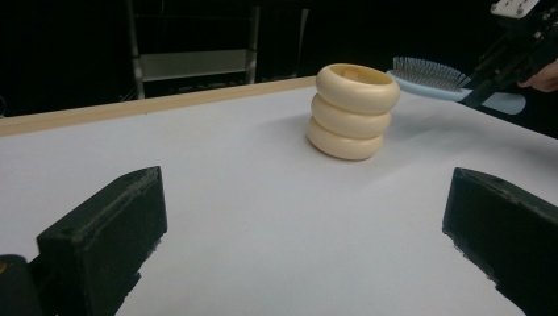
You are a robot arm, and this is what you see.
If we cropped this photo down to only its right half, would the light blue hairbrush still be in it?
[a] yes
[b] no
[a]
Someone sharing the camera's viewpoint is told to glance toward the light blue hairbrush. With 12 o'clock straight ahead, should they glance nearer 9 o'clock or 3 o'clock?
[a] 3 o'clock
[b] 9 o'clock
[a]
